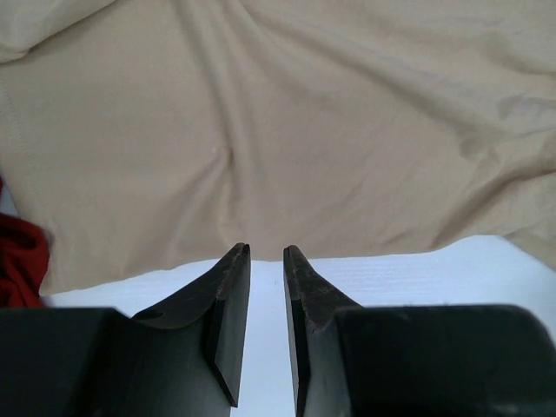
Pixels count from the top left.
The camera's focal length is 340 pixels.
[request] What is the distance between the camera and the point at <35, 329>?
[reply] That's 0.03 metres.
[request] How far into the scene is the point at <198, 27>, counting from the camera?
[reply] It's about 0.21 metres away.
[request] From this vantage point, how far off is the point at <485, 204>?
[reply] Somewhere near 0.27 metres.
